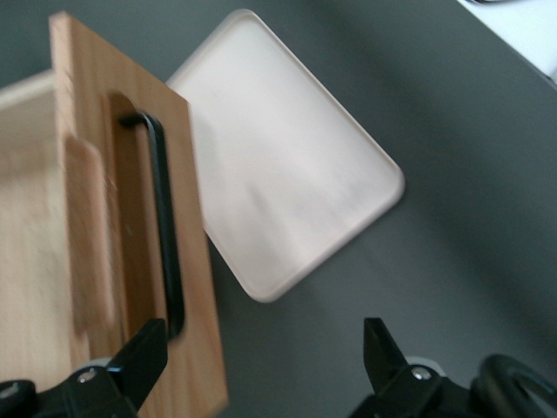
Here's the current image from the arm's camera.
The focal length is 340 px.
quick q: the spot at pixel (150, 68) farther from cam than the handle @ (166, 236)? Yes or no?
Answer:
yes
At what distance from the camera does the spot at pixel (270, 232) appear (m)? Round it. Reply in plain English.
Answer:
The camera sees the spot at pixel (270, 232) at a depth of 0.48 m.
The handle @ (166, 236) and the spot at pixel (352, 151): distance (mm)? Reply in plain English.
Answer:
In the real scene, the handle @ (166, 236) and the spot at pixel (352, 151) are separated by 304 mm, point to point.
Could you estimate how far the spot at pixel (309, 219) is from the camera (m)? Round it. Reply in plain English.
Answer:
In this image, the depth of the spot at pixel (309, 219) is roughly 0.46 m.
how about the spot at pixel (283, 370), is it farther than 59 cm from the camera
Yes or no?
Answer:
no
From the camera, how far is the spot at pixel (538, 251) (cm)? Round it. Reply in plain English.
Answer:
In this image, the depth of the spot at pixel (538, 251) is roughly 37 cm.
